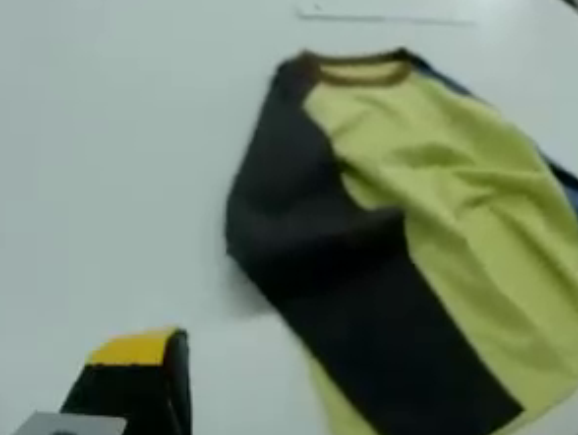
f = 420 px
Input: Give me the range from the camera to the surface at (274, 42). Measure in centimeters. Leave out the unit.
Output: 49
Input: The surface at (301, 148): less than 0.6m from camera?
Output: yes
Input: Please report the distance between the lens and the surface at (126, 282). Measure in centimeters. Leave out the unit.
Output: 28
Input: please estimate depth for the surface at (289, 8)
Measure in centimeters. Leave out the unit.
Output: 55
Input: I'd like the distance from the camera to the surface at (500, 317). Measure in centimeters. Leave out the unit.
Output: 26
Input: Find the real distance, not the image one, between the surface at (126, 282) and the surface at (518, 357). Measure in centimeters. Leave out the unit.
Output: 27
